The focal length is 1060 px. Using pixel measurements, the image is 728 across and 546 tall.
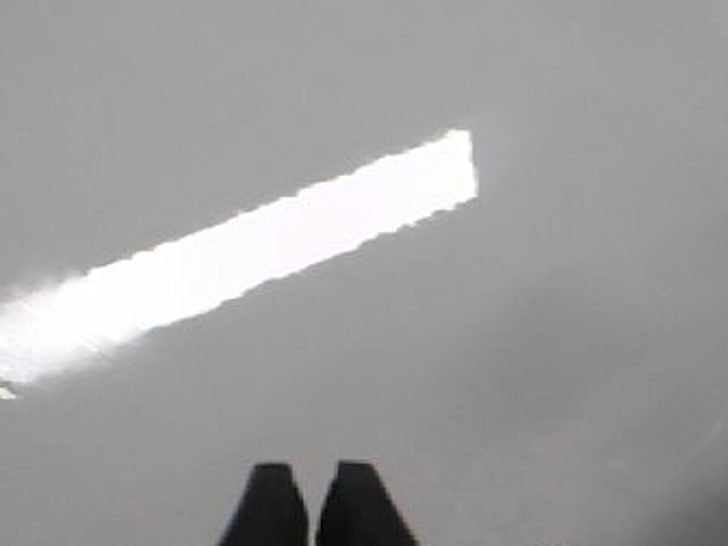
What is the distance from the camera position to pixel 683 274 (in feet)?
1.33

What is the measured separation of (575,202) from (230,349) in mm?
149

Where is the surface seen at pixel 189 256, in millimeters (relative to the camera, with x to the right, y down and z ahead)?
(-62, -6, 375)

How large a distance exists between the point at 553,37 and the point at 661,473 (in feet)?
0.66

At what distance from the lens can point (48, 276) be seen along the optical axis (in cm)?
36.1

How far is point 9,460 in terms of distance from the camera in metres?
0.32

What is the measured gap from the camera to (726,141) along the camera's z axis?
1.467 ft

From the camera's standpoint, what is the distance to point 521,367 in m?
0.37

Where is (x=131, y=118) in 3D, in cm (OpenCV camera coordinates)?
(-8.9, -5.9, 40.3)

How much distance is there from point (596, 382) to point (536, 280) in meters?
0.04

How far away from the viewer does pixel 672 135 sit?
1.459ft

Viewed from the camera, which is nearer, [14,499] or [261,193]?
[14,499]

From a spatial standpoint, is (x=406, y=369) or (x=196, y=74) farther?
(x=196, y=74)

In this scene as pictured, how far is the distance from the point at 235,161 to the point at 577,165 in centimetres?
13.6

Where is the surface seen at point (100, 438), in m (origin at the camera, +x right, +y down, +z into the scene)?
(-0.082, 0.052, 0.333)

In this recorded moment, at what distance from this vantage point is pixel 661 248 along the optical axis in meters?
0.41

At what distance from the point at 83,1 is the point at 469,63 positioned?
162 mm

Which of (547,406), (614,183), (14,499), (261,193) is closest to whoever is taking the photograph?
(14,499)

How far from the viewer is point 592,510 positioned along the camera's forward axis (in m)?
0.34

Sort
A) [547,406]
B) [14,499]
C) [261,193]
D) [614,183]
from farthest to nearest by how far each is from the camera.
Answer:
[614,183], [261,193], [547,406], [14,499]

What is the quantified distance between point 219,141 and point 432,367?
120 millimetres

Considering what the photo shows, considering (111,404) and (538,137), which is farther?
(538,137)

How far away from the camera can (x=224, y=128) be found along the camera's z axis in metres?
0.41
